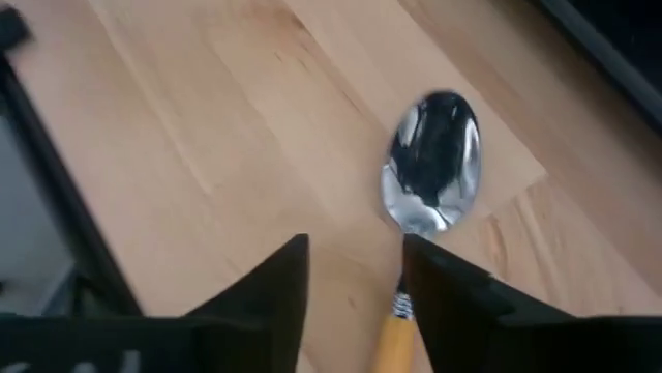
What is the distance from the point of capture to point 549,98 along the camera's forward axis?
0.15 meters

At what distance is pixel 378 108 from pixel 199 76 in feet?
0.32

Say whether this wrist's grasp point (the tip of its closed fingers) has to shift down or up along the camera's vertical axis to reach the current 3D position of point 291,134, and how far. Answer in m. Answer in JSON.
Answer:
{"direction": "up", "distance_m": 0.046}

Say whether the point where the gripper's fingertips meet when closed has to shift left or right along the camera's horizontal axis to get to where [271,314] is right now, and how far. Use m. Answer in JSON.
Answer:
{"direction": "left", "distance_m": 0.021}

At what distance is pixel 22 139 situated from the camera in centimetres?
19.2

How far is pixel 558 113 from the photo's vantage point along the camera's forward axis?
0.504ft

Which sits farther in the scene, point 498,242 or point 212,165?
point 212,165

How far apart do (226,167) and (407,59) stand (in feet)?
0.35

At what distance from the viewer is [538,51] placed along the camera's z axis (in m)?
0.16

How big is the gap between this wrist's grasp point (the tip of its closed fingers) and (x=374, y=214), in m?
0.05

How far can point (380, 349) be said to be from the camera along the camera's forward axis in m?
0.15

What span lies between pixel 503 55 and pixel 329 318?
150 mm

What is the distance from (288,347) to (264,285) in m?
0.02

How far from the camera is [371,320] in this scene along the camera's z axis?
0.15m

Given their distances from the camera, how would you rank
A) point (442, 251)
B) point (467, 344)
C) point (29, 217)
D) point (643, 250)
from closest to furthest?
1. point (467, 344)
2. point (442, 251)
3. point (643, 250)
4. point (29, 217)

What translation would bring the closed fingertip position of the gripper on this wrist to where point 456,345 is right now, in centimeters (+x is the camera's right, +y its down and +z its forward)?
(1.7, 1.5, -3.7)

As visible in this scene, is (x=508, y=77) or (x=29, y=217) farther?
(x=29, y=217)

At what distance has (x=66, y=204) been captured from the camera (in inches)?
7.11

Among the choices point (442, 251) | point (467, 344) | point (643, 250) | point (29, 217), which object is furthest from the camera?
point (29, 217)

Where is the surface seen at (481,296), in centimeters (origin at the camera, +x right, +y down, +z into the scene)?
(3.0, 2.1, 6.6)

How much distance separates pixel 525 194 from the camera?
0.494 ft

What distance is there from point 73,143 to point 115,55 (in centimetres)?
5.5

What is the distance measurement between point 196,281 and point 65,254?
76 millimetres

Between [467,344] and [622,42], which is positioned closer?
[467,344]

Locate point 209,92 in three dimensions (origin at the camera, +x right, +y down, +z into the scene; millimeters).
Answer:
(-64, -51, 180)

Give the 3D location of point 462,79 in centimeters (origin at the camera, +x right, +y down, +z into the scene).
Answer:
(6.5, -5.3, 16.2)

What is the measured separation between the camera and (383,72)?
168 mm
